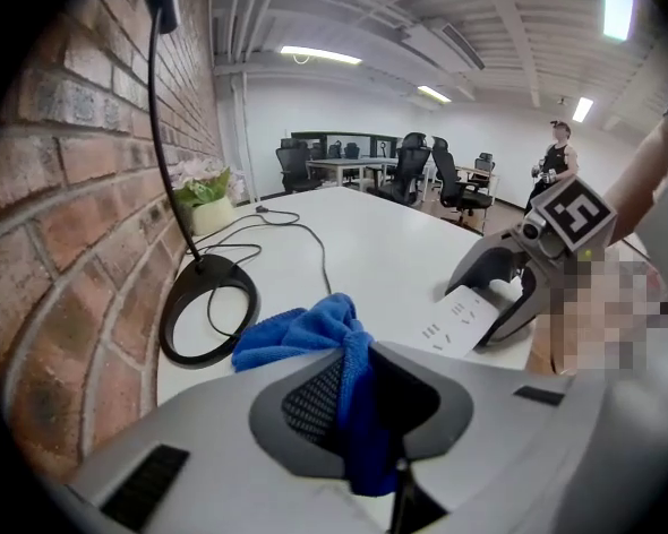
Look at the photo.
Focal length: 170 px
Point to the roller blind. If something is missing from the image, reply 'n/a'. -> n/a
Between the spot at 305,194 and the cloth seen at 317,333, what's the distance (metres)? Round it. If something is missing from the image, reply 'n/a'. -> 0.6
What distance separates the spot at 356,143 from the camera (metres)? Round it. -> 3.4
